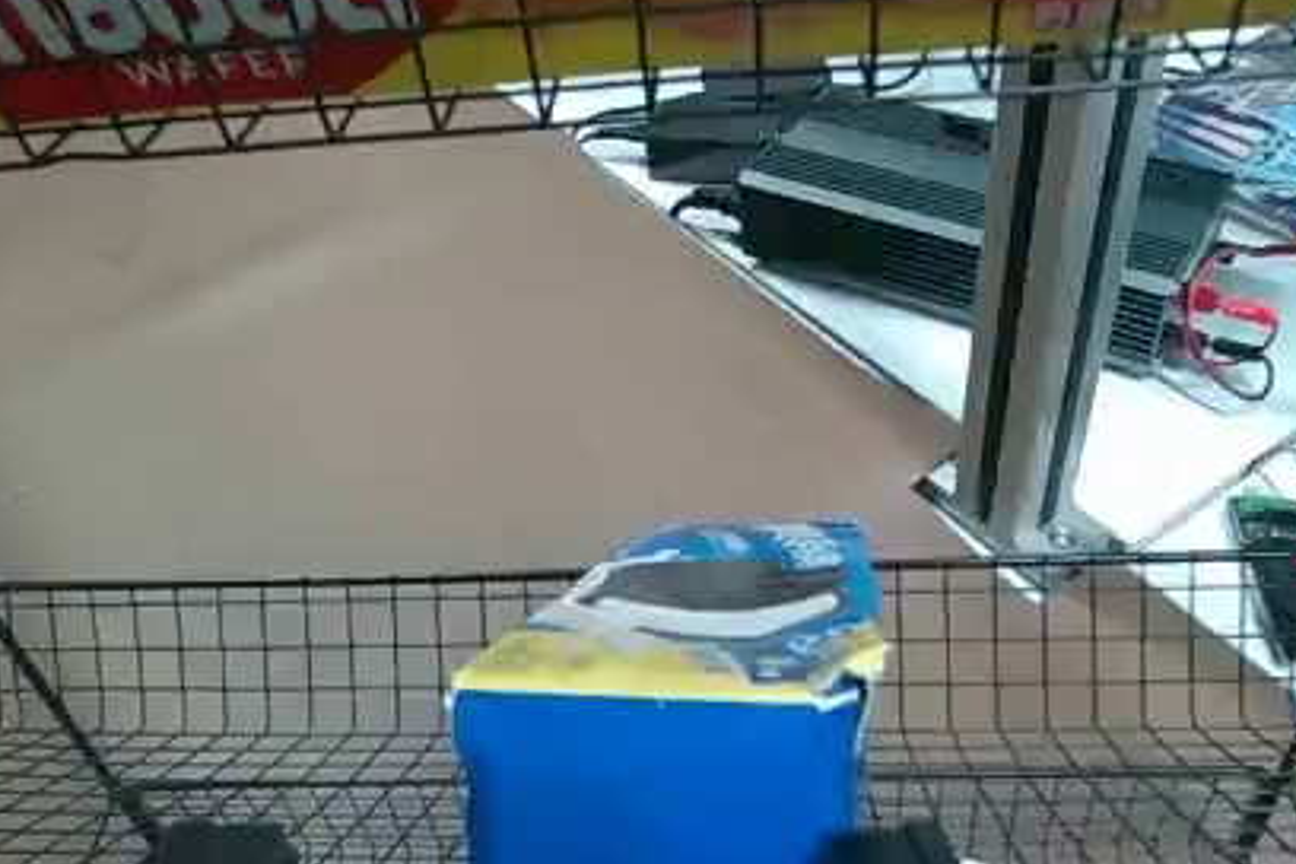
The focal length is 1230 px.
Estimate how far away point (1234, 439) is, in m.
0.592
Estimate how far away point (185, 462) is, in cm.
64.8
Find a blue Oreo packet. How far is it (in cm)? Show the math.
Pixel: (662, 738)
Opposite edges: (468, 795), (856, 795)
Size in the image = 856 - 468 = 388 px
Physical size ~ 4.6 cm
Distance from the camera = focal length * physical size / size in the image = 1230 * 4.6 / 388 = 14.6 cm
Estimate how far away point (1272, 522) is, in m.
0.537
